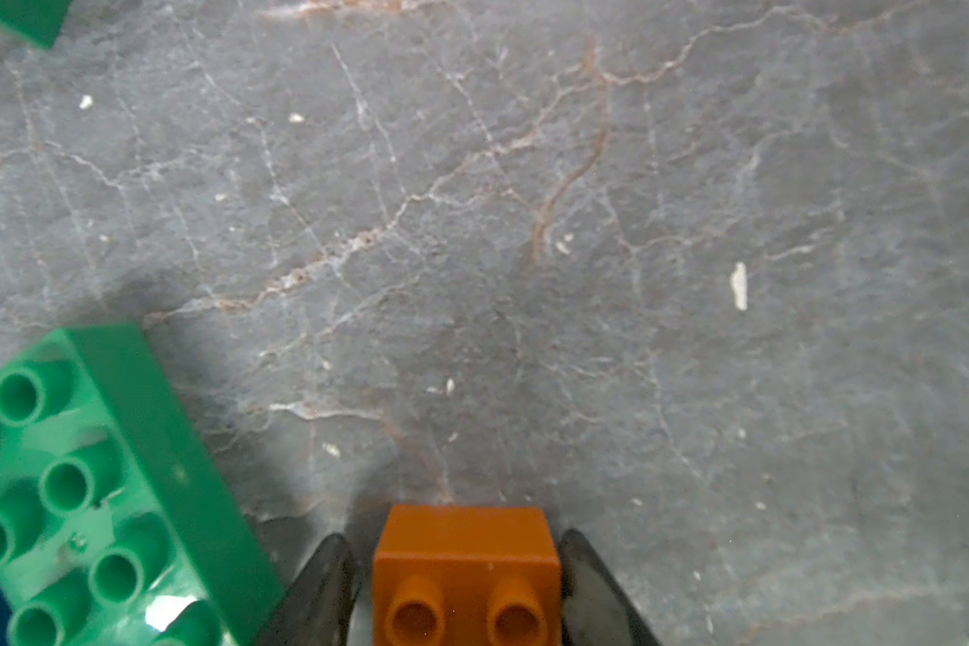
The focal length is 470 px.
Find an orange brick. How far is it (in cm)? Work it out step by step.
Position in the image: (463, 563)
Endpoints: (373, 606), (559, 606)
Span in pixels = 559 - 373 = 186 px
True span ≈ 3.1 cm
Depth = focal length * true span / span in pixels = 470 * 3.1 / 186 = 7.8 cm
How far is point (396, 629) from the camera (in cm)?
7.7
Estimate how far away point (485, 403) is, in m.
0.099
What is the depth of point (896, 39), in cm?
9.7
